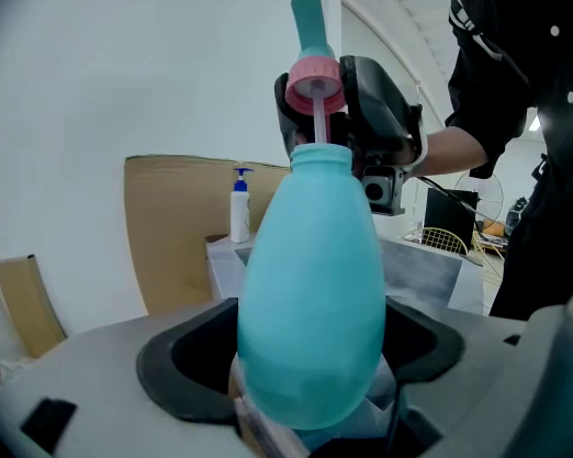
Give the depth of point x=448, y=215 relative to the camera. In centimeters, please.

88.9 centimeters

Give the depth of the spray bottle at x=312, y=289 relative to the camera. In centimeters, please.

6.3 centimeters

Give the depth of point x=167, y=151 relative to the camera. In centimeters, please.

35.2 centimeters

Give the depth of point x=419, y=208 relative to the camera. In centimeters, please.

179.6 centimeters

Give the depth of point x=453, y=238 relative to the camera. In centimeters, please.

84.4 centimeters

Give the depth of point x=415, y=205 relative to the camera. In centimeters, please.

168.6 centimeters

